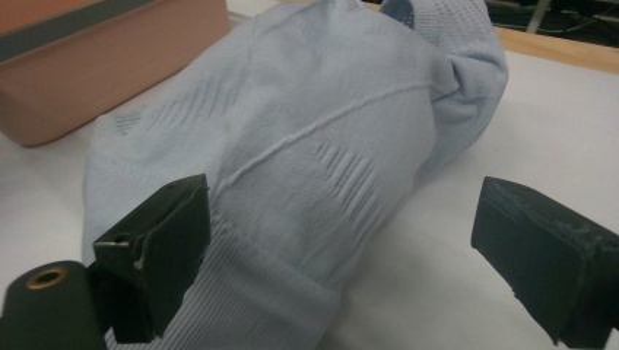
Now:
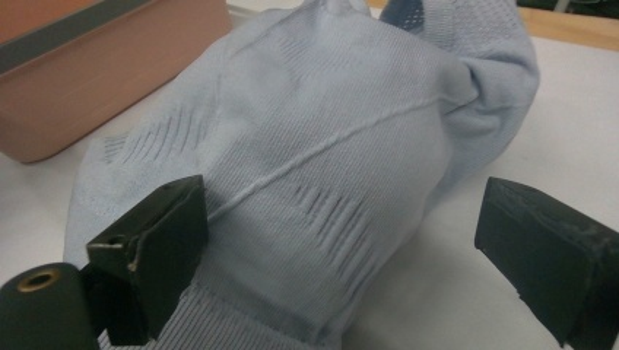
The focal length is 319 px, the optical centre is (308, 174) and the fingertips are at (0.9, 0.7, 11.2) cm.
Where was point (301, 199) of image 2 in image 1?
[322, 155]
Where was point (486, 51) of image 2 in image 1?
[465, 51]
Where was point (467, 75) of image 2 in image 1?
[451, 68]
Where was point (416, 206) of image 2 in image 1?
[411, 171]
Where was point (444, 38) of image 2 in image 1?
[431, 39]
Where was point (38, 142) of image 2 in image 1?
[42, 125]
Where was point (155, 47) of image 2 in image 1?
[160, 43]
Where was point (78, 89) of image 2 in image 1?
[85, 77]
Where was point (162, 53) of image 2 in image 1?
[166, 49]
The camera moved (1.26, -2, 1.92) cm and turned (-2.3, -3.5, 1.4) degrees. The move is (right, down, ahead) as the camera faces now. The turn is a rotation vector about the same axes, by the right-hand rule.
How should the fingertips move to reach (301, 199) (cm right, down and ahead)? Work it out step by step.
Match in image 1: (322, 155)
Lens distortion: small
Corrected for the turn = (322, 155) rotated by (2.3, 3.5, -1.4) degrees = (341, 141)
Disparity in y = 141 - 199 = -58 px
Pixels from centre = 141 - 174 = -33 px
Depth = (focal length * move down - pixels from centre * move ahead) / disparity = (319 * (-2) - (-33) * 1.92) / (-58) = (-638 - (-63.36)) / (-58) = -574.64 / (-58) = 9.9 cm
Right of the camera = (x - centre x) * depth / focal length = (301 - 308) * 9.9 / 319 = -0.2 cm
Down from the camera = (y - centre y) * depth / focal length = (199 - 174) * 9.9 / 319 = 0.8 cm
Offset = (right, down, depth) - fingertips = (-0.2, 0.8, 9.9) - (0.9, 0.7, 11.2) = (-1.1, 0.1, -1.3) cm
Between the fingers? yes
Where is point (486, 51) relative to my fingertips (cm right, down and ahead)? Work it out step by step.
Match in image 1: (465, 51)
Lens distortion: small
Corrected for the turn = (465, 51) rotated by (2.3, 3.5, -1.4) degrees = (490, 27)
Disparity in y = 27 - 51 = -24 px
Pixels from centre = 27 - 174 = -147 px
Depth = (focal length * move down - pixels from centre * move ahead) / disparity = (319 * (-2) - (-147) * 1.92) / (-24) = (-638 - (-282.24)) / (-24) = -355.76 / (-24) = 14.8 cm
Right of the camera: about 8.4 cm
Down from the camera: about -5.8 cm
Offset = (right, down, depth) - fingertips = (8.4, -5.8, 14.8) - (0.9, 0.7, 11.2) = (7.5, -6.5, 3.6) cm
Between the fingers? no
